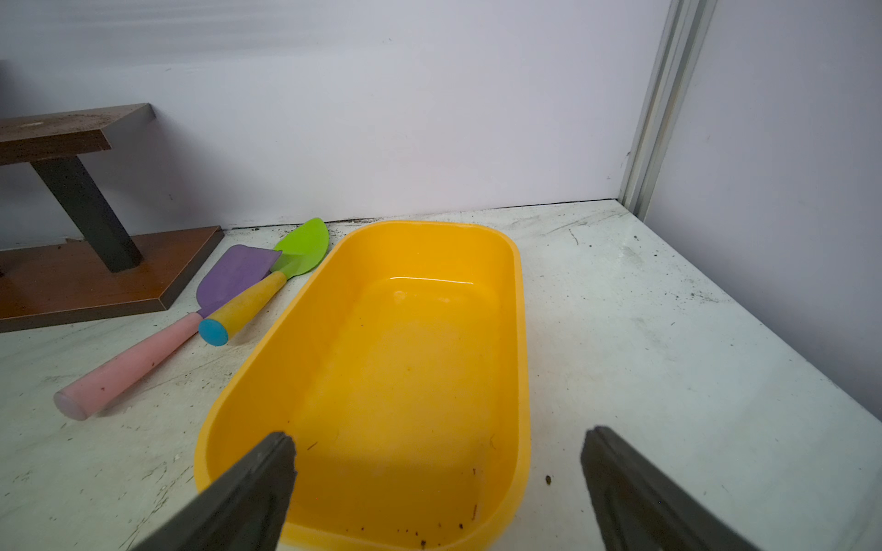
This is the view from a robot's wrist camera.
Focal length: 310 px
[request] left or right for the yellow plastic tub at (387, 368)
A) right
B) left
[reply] B
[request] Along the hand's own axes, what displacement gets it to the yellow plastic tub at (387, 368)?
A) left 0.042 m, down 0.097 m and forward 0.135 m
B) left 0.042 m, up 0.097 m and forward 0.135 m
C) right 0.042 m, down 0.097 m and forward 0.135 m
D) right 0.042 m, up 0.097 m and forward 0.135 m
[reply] A
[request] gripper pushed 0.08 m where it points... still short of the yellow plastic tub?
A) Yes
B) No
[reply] A
